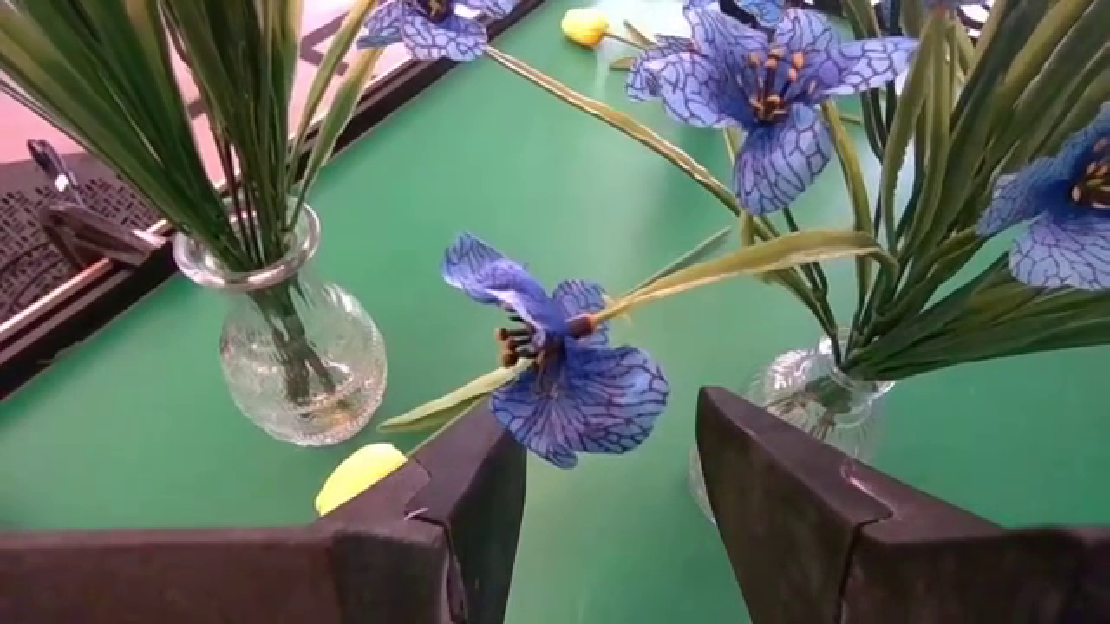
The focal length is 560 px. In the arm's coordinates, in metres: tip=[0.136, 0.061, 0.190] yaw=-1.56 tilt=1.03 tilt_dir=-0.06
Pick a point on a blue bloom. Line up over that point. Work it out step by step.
Blue bloom: pixel (583, 401)
Spot straight below the gripper: (537, 619)
Error right in the image ≈ -0.010 m (measured in the arm's xy plane; from this camera angle, the point appears right of the landing spot)
Error up in the image ≈ -0.011 m (measured in the arm's xy plane; from this camera angle, the point appears above the landing spot)
Image right, in the arm's axes = (cos(yaw), sin(yaw)) = (cos(-1.56), sin(-1.56)) = (0.011, -1.000)
Image up, in the arm's axes = (-sin(yaw), cos(yaw)) = (1.000, 0.011)
Move = error right × image right + error up × image up = -0.010 × (0.011, -1.000) + (-0.011) × (1.000, 0.011) = (-0.011, 0.010) m
Target = tip + move = (0.136, 0.061) + (-0.011, 0.010) = (0.125, 0.071) m
Length of the move = √((-0.011)² + 0.010²) = 0.015 m
Lined up already (within 0.02 m)? 0.015 < 0.02, so yes
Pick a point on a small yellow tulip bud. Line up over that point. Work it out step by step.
Small yellow tulip bud: pixel (375, 460)
Spot straight below the gripper: (537, 619)
Error right in the image ≈ -0.081 m
Error up in the image ≈ 0.061 m
Image right, in the arm's axes = (cos(yaw), sin(yaw)) = (cos(-1.56), sin(-1.56)) = (0.011, -1.000)
Image up, in the arm's axes = (-sin(yaw), cos(yaw)) = (1.000, 0.011)
Move = error right × image right + error up × image up = -0.081 × (0.011, -1.000) + 0.061 × (1.000, 0.011) = (0.060, 0.082) m
Target = tip + move = (0.136, 0.061) + (0.060, 0.082) = (0.196, 0.143) m
Length of the move = √(0.060² + 0.082²) = 0.102 m
Lined up already (within 0.02 m)? 0.102 ≥ 0.02, so no
